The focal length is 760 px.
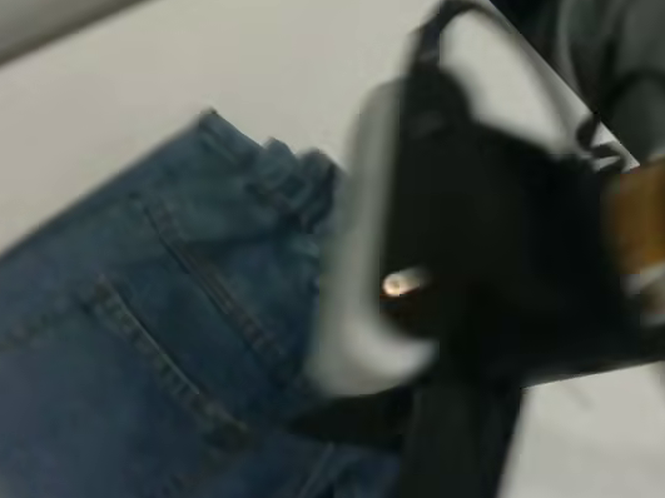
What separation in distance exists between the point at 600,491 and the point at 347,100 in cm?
27.6

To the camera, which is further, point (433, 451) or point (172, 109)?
point (172, 109)

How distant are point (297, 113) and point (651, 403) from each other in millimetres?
279

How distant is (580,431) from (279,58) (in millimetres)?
289

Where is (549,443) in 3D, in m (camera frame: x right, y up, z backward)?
(0.120, -0.108, -0.421)

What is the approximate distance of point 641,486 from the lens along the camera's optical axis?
1.407ft

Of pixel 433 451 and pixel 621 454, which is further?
pixel 621 454

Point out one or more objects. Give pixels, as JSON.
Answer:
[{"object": "denim", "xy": [122, 367]}]

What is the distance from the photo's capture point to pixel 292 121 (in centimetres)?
46.5

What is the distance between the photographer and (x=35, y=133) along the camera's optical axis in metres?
0.41

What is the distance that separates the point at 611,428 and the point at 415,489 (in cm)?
38.8

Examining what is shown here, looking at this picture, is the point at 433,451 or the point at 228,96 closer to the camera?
the point at 433,451

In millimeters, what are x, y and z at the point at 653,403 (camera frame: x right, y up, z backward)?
(195, -94, -459)

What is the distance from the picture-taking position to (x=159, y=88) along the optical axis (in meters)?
0.45

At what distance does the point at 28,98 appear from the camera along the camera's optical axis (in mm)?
414

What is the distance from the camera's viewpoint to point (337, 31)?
1.691 feet

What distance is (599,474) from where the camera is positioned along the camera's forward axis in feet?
1.39

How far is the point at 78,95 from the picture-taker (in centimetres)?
42.6
